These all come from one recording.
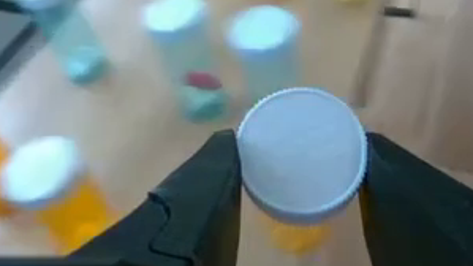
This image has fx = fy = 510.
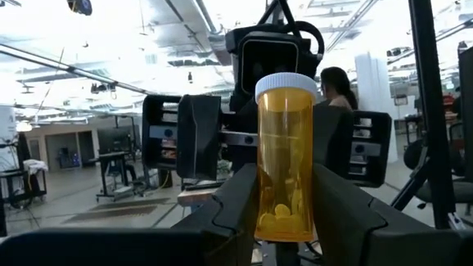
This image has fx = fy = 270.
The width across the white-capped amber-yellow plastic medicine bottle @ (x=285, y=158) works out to 2.0 centimetres.
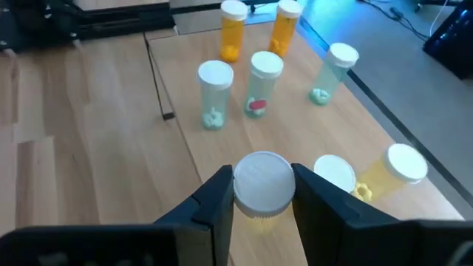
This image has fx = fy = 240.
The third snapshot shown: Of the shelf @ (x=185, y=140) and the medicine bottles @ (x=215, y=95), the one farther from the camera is the shelf.
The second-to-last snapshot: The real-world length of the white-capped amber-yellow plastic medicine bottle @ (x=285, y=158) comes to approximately 6.1 centimetres.
